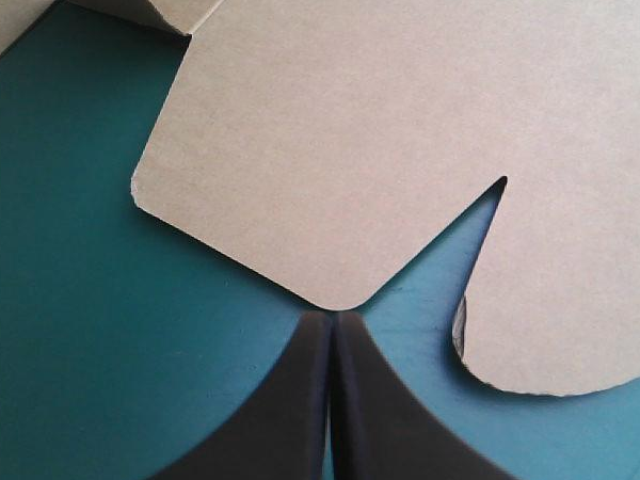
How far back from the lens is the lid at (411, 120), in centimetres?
Approximately 26.1 centimetres.

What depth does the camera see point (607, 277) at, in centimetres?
It's about 22.7 centimetres away.

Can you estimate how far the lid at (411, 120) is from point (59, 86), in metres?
0.184 metres or so.

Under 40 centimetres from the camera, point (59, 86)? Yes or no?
Yes

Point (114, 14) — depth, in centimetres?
Looks like 29.0 centimetres.

